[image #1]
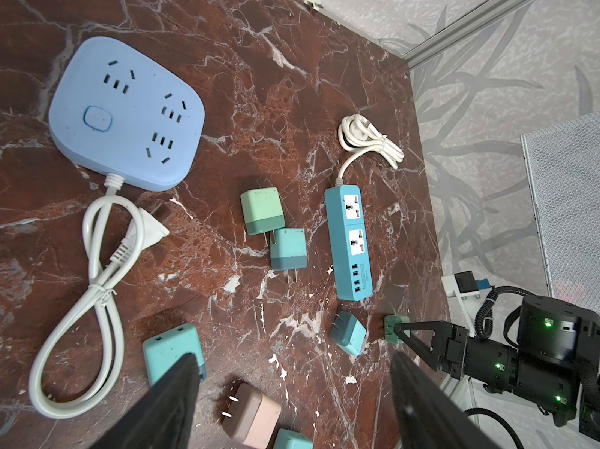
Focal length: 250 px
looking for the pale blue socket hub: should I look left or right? left
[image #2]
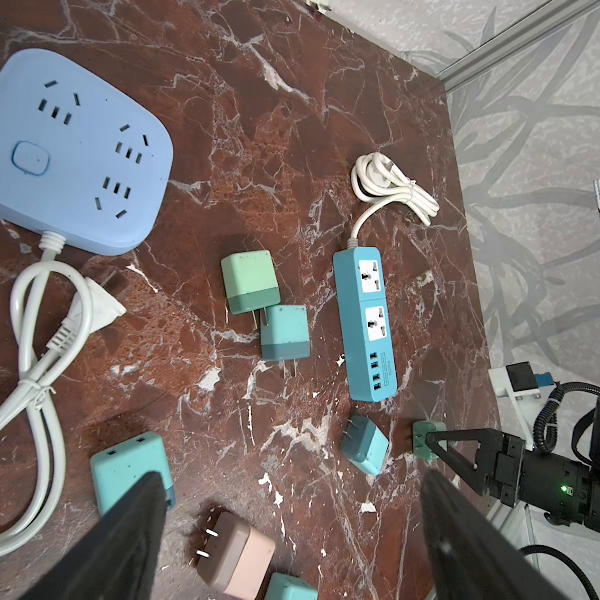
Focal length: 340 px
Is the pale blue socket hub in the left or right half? left
